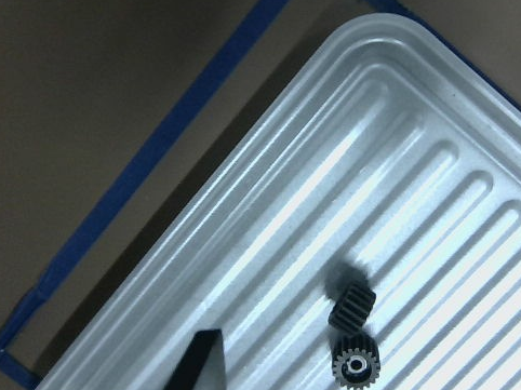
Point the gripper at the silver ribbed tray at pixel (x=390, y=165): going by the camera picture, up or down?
up
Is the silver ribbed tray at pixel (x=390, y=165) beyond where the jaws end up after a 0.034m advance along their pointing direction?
yes
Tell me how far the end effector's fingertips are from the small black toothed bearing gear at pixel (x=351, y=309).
around 0.057m
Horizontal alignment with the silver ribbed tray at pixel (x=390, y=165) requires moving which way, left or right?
right
